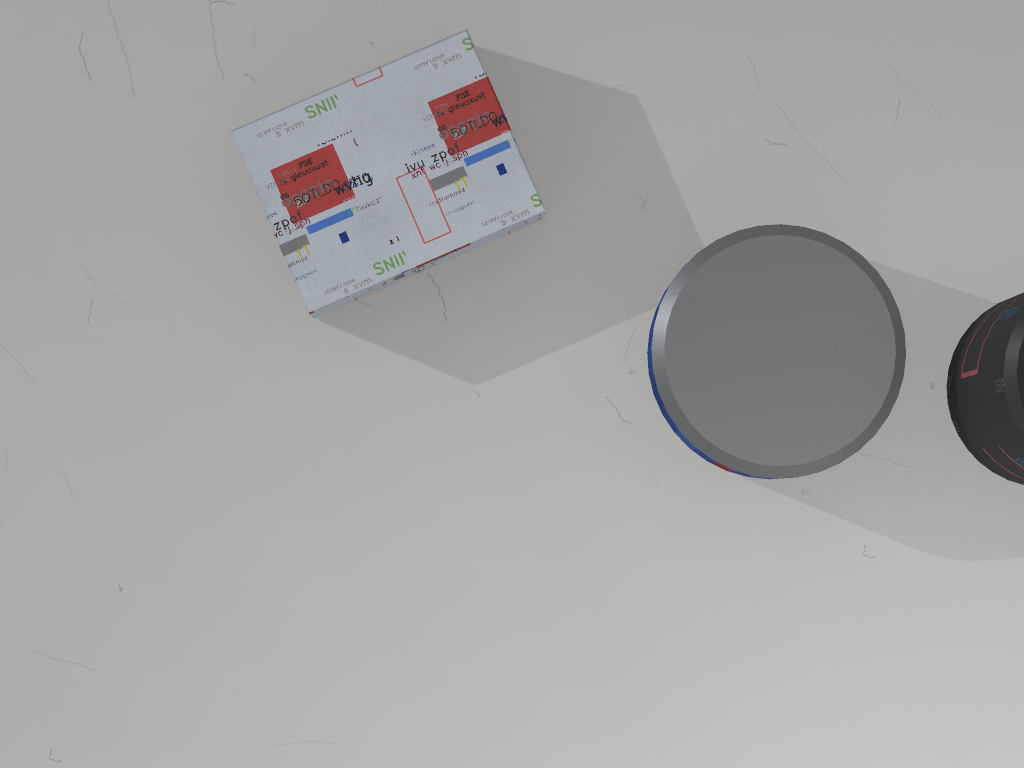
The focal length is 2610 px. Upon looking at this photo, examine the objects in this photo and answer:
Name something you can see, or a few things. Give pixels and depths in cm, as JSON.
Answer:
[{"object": "can", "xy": [776, 352], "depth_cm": 86.6}]

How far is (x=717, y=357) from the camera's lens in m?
0.866

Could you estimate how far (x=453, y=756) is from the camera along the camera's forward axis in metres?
0.895

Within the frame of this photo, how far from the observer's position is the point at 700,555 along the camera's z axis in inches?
35.35

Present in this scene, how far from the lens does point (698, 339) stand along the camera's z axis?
2.842 feet

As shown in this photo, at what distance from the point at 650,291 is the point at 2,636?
0.253m

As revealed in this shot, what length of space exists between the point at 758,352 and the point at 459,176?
0.381ft

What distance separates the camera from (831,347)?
866 millimetres

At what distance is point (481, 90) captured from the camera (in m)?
0.875

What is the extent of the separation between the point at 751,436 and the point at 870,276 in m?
0.067

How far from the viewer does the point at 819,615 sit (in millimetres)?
897

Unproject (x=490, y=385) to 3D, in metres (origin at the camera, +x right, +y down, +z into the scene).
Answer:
(-0.007, 0.001, 0.900)

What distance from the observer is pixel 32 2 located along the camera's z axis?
0.906 meters

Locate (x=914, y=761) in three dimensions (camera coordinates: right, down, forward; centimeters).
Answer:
(13.8, 13.0, 89.5)

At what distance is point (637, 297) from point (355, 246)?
101mm
